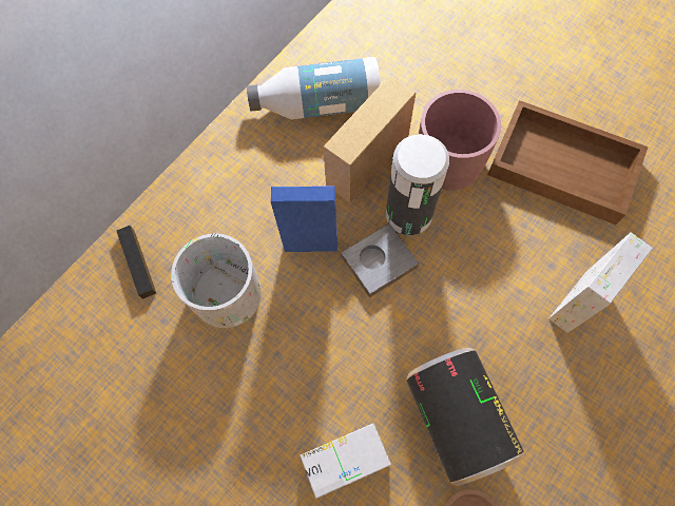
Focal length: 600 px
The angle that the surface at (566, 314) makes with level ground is 90 deg.
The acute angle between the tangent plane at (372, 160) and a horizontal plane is 90 deg.
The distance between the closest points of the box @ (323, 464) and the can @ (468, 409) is 4.5 cm.
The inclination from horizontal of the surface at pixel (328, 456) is 0 deg.
